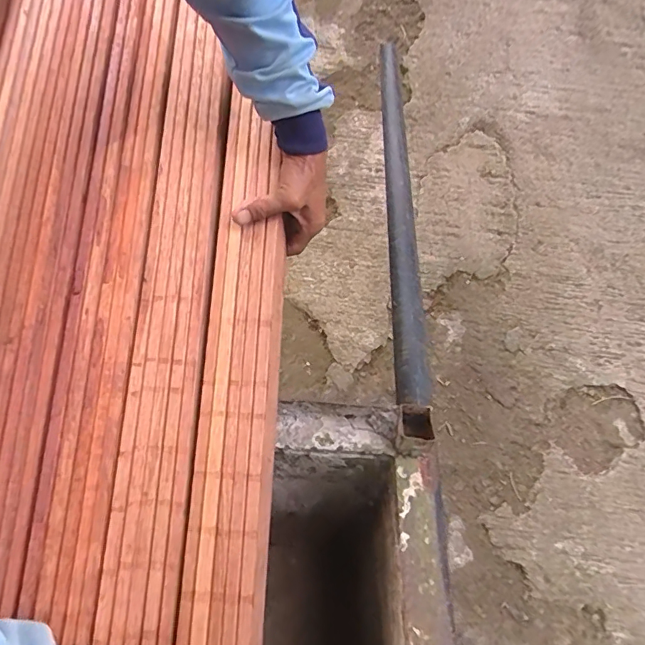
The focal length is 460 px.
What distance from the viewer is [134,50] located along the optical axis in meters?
0.49

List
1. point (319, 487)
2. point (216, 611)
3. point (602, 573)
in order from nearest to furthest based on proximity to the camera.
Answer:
1. point (216, 611)
2. point (319, 487)
3. point (602, 573)

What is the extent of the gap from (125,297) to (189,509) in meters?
0.20

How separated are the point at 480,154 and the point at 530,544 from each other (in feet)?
3.09

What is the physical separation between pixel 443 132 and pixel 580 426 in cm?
82.6

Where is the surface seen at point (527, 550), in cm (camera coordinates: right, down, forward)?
(42.4, 47.1, 96.1)

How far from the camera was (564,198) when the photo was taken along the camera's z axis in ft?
3.80

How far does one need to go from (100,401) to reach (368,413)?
26.3 cm

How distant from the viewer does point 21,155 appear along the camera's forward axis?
45.8 centimetres

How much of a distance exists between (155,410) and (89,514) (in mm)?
98

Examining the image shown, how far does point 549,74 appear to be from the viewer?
138.9cm

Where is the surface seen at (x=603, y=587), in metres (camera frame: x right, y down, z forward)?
(0.568, 0.535, 0.940)

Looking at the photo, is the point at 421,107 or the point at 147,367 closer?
the point at 147,367

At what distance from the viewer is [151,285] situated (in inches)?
17.18

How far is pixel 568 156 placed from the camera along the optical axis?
120.6cm

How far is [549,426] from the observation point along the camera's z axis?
3.399 feet

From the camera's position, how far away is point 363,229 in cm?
115.4

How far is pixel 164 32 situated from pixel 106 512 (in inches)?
19.46

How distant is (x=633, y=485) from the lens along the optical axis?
3.241 feet

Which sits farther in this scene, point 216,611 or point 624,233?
point 624,233

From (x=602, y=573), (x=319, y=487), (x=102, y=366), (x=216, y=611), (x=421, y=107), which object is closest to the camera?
(x=216, y=611)

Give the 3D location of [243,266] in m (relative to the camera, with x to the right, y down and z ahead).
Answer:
(-0.077, -0.055, 0.444)

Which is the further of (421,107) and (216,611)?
(421,107)
